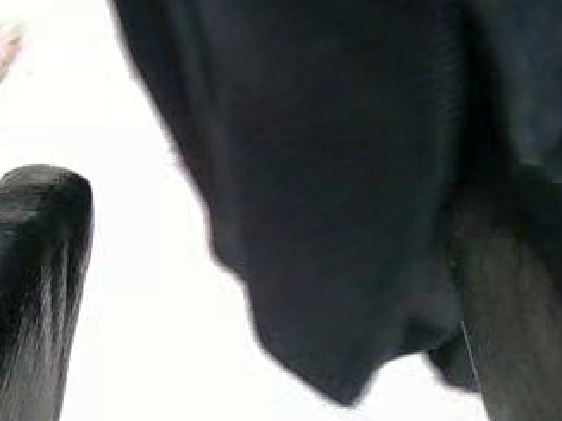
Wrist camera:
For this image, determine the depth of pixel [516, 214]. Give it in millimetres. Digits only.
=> 80
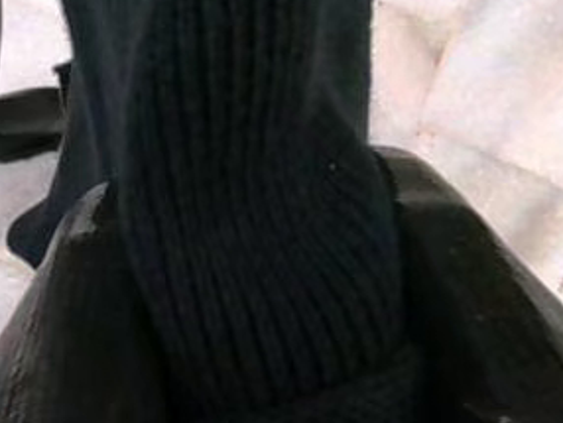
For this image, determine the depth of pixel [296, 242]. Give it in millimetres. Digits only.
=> 63
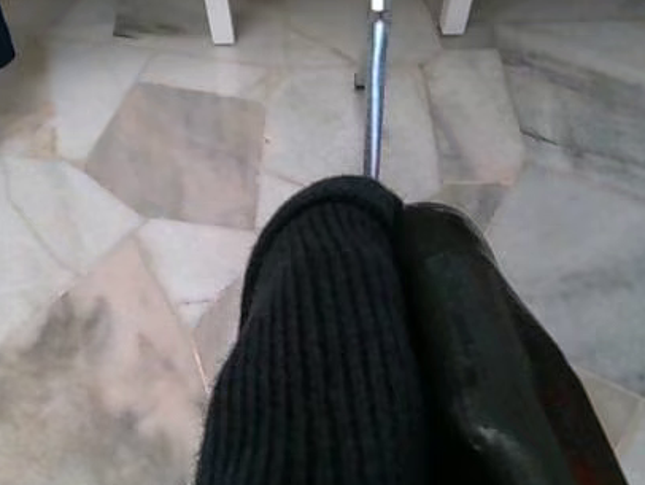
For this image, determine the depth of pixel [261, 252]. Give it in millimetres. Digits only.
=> 87
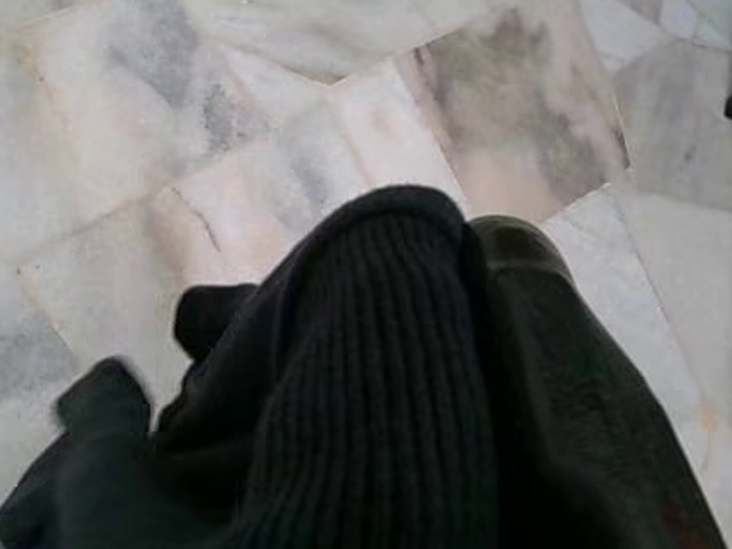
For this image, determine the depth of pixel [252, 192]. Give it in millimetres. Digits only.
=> 845
